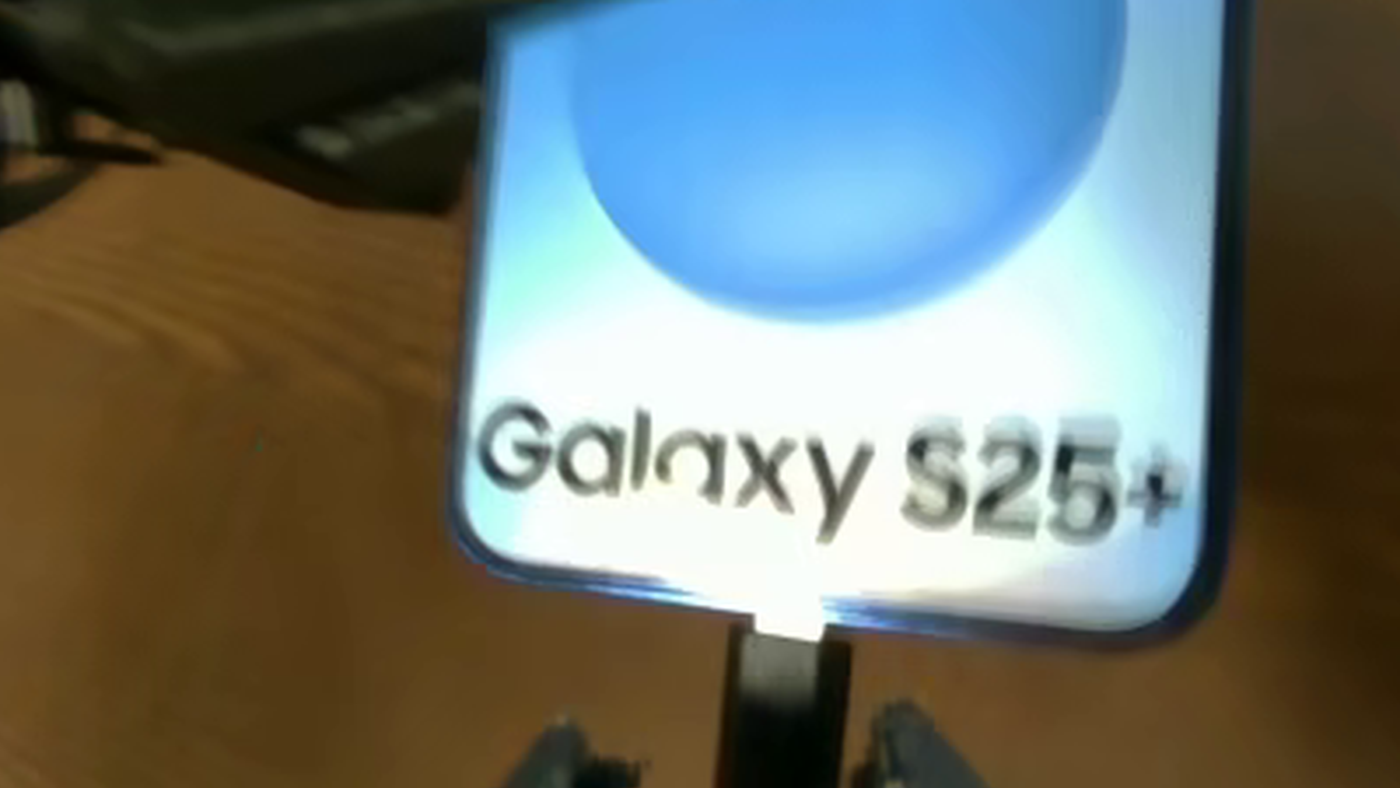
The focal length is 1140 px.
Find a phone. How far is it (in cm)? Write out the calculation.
Location: (855, 362)
Opposite edges: (481, 186), (1240, 212)
Size in the image = √((1240 − 481)² + (212 − 186)²) = 759 px
Actual size ≈ 7.1 cm
Distance from the camera = focal length × actual size / size in the image = 1140 × 7.1 / 759 = 10.7 cm
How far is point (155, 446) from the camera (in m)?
0.451
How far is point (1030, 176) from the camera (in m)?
0.100
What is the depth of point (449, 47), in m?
0.116
